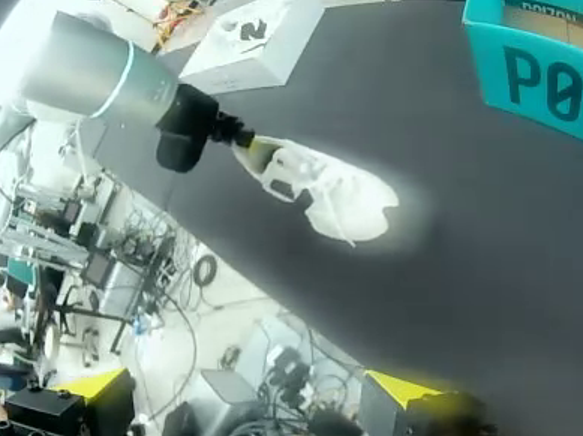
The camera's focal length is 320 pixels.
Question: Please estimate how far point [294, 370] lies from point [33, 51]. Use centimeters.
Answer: 119.6 centimeters.

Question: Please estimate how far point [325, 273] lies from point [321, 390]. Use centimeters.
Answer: 78.3 centimeters.

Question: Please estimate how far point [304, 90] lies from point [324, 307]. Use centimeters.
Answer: 45.1 centimeters.

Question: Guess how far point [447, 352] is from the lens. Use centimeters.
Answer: 32.6 centimeters.

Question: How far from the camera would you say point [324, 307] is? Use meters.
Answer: 0.447 meters.

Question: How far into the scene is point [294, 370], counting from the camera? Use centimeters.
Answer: 109.7 centimeters.

